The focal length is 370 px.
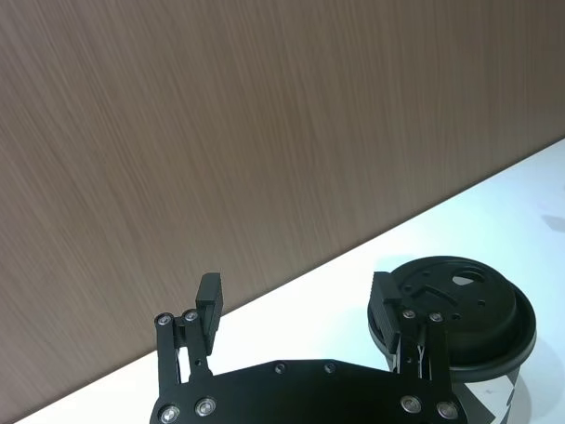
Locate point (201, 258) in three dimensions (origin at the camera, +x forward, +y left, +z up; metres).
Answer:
(0.383, 0.085, -0.048)

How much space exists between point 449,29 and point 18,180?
47.8 cm

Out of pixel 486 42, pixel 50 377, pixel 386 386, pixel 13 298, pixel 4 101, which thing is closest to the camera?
pixel 386 386

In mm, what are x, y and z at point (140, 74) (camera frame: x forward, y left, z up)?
(308, 120, 116)

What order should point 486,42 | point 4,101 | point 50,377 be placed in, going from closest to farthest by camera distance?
1. point 4,101
2. point 50,377
3. point 486,42

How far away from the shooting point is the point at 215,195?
36.9 centimetres

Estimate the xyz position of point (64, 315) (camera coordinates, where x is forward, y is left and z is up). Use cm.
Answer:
(34.1, 20.4, -9.7)

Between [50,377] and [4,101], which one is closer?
[4,101]

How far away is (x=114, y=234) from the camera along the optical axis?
1.111 feet

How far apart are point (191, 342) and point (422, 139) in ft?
1.350

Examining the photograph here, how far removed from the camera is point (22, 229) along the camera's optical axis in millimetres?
305

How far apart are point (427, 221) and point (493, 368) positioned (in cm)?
32.2

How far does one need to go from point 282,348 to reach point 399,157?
0.885 feet

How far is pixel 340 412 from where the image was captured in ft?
0.352

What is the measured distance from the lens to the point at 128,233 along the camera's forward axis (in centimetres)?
34.4

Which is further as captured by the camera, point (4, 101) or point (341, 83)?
point (341, 83)

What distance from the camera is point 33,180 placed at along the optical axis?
29.8 cm

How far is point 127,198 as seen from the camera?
33.4cm

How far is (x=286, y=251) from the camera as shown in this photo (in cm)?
42.7

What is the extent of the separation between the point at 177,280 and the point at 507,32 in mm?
517

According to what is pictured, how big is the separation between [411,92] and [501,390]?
0.345m

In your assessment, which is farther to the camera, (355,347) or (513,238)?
(513,238)

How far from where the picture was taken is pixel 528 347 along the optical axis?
178mm
